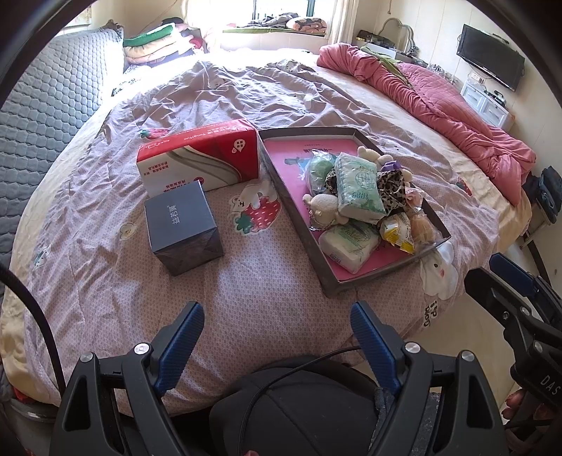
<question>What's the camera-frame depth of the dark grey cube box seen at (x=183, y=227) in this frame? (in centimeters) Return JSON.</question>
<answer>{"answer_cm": 20.6}</answer>
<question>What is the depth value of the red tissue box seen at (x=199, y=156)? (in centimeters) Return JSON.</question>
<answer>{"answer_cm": 26.6}</answer>
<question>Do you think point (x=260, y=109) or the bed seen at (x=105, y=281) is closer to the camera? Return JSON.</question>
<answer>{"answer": "bed seen at (x=105, y=281)"}</answer>
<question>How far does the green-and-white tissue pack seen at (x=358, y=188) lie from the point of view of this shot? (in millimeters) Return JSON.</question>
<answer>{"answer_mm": 210}</answer>
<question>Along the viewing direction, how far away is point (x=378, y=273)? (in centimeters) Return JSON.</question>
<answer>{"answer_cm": 22.5}</answer>
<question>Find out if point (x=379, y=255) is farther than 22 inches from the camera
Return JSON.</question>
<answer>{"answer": false}</answer>
